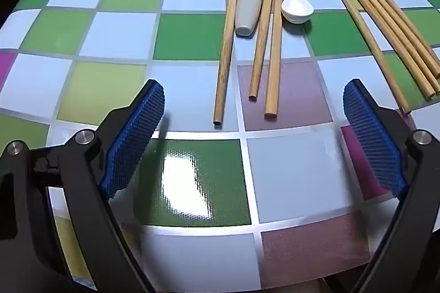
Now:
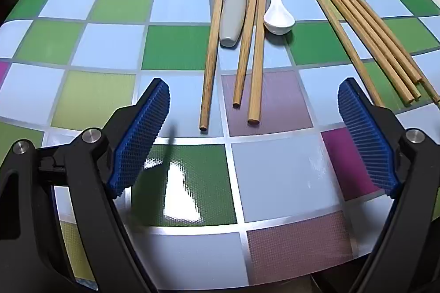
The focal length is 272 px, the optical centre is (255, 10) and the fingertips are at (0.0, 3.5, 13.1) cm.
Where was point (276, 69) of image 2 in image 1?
[294, 59]
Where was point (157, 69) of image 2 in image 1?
[169, 59]
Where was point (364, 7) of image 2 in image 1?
out of view
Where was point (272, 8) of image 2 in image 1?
out of view
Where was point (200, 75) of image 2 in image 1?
[215, 66]
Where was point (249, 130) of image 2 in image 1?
[266, 125]
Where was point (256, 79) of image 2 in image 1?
[274, 70]
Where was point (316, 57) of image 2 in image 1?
[336, 48]
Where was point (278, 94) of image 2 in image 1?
[296, 86]
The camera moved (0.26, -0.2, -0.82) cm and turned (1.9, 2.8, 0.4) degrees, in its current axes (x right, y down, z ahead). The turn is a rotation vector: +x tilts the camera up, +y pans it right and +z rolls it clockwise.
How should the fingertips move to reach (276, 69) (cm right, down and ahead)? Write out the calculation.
Same point in image 1: (294, 59)
Lens distortion: small
Without the rotation = (294, 59) rotated by (-1.9, -2.8, -0.4) degrees = (281, 68)
Shift in x = 281 - 276 = 5 px, too small to triangulate
Depth ~ 17.5 cm
Right of the camera = (x - centre x) * depth / focal length = (276 - 255) * 17.5 / 272 = 1.4 cm
Down from the camera = (y - centre y) * depth / focal length = (69 - 10) * 17.5 / 272 = 3.8 cm
From the fingertips = (right, down, depth) - fingertips = (1.4, 3.8, 17.5) - (0.0, 3.5, 13.1) = (1.4, 0.3, 4.4) cm
Would closing now pinch that exact spot? no
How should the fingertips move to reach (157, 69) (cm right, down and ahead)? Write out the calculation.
Same point in image 1: (169, 59)
Lens distortion: small
Without the rotation = (169, 59) rotated by (-1.9, -2.8, -0.4) degrees = (154, 70)
Shift in x = 154 - 157 = -3 px, too small to triangulate
Depth ~ 16.1 cm
Right of the camera ~ -6.1 cm
Down from the camera ~ 3.7 cm
From the fingertips = (right, down, depth) - fingertips = (-6.1, 3.7, 16.1) - (0.0, 3.5, 13.1) = (-6.1, 0.2, 3.0) cm
Would closing now pinch that exact spot? no
